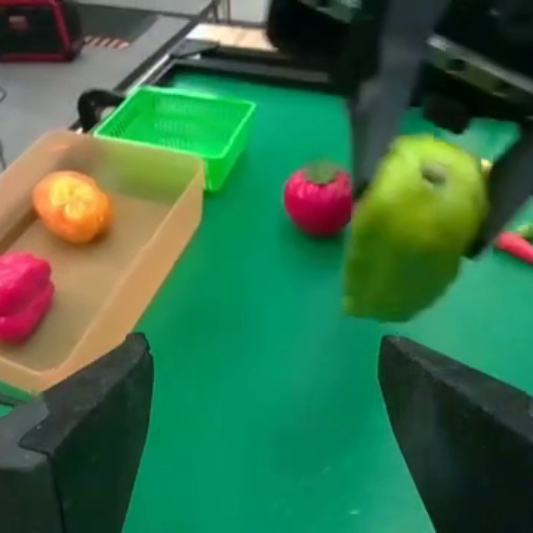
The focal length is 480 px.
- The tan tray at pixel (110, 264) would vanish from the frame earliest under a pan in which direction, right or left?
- right
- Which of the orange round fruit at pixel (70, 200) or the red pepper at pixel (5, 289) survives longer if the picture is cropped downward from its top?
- the red pepper
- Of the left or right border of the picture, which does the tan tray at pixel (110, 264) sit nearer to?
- left
